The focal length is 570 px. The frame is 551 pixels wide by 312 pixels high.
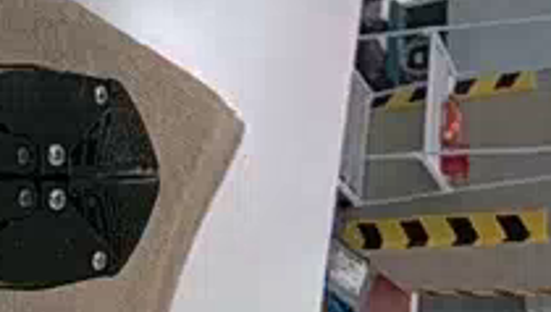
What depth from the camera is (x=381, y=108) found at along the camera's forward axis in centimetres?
250.5

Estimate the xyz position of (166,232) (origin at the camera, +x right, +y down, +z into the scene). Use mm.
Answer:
(-55, 39, 301)

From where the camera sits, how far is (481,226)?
2036mm

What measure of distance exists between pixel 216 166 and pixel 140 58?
2.78 inches

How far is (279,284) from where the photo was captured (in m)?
0.43

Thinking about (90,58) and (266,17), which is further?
(266,17)

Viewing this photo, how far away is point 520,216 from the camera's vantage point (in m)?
1.96

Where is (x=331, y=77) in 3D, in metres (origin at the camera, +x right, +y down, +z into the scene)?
(0.055, -0.074, 0.540)

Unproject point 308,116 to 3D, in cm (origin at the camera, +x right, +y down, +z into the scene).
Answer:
(2.9, -3.4, 49.3)

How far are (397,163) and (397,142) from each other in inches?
4.50

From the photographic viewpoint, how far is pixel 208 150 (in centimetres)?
32.6

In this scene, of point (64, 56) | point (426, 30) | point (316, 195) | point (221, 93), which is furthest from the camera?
point (426, 30)

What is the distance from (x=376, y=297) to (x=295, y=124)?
229.1 centimetres

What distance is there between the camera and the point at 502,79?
226.1 cm

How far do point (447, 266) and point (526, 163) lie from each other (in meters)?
0.58

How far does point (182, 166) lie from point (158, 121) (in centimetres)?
2.7

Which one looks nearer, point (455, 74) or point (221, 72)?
point (221, 72)

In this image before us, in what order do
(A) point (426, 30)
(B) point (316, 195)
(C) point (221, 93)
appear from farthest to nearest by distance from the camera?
1. (A) point (426, 30)
2. (B) point (316, 195)
3. (C) point (221, 93)

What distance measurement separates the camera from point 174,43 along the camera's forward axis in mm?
360

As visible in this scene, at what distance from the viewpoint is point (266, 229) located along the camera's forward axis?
42.5 cm

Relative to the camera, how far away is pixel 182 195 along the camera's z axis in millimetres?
312

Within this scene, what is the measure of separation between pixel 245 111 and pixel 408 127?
6.751ft

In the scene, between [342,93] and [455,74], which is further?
[455,74]
